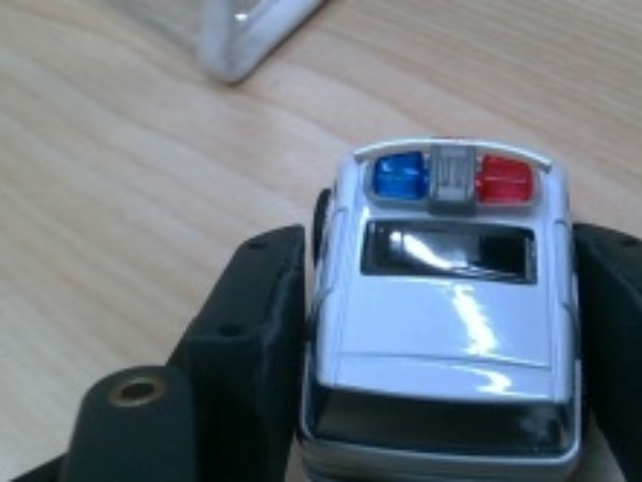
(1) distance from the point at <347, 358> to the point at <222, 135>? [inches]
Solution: 3.2 inches
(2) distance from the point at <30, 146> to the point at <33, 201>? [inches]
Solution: 0.6 inches
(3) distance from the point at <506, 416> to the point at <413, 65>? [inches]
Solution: 3.8 inches
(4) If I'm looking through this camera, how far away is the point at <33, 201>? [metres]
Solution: 0.138 metres
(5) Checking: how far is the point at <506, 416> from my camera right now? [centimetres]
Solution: 7.1 centimetres
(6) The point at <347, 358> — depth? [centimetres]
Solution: 7.5 centimetres
